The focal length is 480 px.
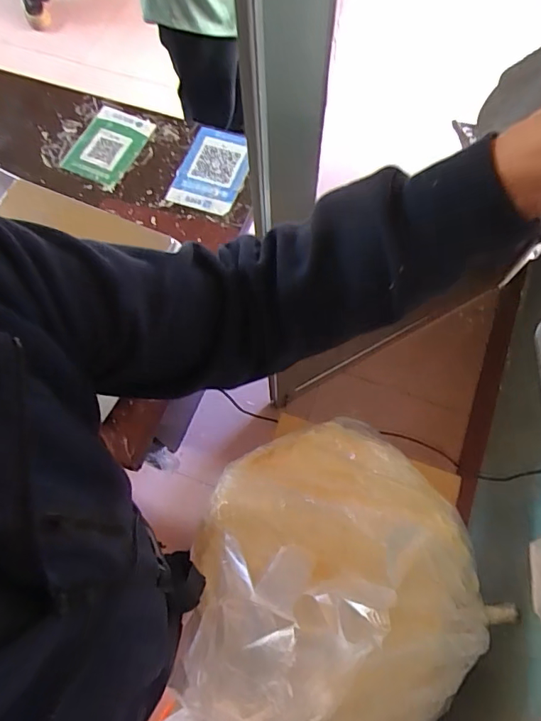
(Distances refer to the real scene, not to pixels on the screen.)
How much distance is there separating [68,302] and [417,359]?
1.447 meters

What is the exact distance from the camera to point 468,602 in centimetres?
82.5

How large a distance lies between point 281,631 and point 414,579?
0.846 ft

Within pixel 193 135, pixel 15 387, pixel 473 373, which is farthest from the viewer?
pixel 473 373

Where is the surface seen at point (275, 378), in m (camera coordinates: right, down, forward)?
(0.016, 0.056, 1.485)

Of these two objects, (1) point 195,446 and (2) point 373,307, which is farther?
(1) point 195,446

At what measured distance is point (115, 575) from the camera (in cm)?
33.7

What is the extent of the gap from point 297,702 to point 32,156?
1060mm

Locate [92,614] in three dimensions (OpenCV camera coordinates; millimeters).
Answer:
(-105, 150, 282)

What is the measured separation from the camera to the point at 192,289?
1.066ft

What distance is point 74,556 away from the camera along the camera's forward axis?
272mm

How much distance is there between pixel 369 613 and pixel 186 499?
33.77 inches

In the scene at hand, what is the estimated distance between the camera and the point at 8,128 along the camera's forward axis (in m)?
0.978

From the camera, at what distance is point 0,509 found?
20.3 centimetres

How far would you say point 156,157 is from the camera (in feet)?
3.153

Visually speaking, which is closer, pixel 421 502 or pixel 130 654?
pixel 130 654

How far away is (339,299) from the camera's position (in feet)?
1.030

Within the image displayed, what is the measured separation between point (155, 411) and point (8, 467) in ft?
1.928

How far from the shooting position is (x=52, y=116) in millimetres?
1004

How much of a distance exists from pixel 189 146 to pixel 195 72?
1.667 feet

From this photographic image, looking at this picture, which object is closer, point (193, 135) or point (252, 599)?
point (252, 599)

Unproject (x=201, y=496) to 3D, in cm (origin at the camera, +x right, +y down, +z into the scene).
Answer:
(-21.1, 41.4, 146.1)

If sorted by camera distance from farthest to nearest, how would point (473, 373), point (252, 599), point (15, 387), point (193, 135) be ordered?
1. point (473, 373)
2. point (193, 135)
3. point (252, 599)
4. point (15, 387)
